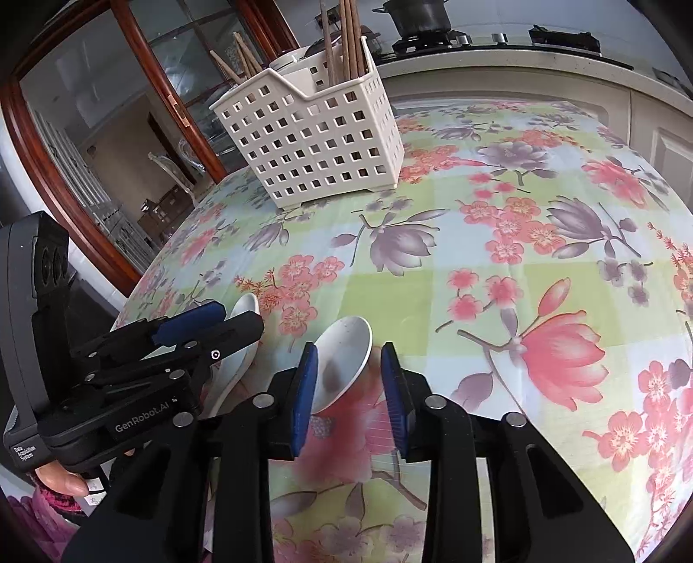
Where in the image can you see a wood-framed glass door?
(170,95)

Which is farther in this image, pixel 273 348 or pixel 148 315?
pixel 148 315

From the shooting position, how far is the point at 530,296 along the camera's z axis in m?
0.12

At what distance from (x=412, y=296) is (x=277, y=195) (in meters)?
0.20

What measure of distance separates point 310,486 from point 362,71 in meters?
0.31

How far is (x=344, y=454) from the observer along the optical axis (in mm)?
109

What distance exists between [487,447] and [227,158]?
5.335 ft

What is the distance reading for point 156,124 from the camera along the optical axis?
3.46 m

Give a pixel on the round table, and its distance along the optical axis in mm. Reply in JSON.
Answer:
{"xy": [563, 208], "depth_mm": 146}

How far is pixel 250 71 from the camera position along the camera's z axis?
0.733 ft

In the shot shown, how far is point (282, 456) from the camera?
0.204 ft

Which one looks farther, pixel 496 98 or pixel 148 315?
pixel 496 98

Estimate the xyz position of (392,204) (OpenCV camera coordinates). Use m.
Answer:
(0.038, -0.070, 0.221)

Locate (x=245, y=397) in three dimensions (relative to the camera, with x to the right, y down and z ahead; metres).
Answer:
(-0.065, 0.070, 0.150)

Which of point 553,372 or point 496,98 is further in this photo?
point 496,98

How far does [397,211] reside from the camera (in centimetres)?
21.1

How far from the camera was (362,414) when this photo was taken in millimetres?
120

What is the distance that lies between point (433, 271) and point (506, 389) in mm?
84

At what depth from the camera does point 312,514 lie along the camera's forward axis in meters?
0.09
